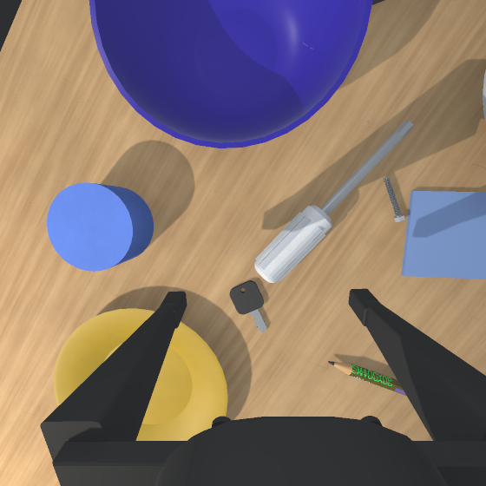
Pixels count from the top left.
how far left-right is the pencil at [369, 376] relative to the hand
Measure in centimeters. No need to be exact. 8 cm right
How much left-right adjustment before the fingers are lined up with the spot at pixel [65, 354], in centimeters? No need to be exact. 15 cm left
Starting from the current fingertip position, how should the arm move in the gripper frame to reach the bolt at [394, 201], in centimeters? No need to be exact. 9 cm right, 5 cm up, 5 cm forward
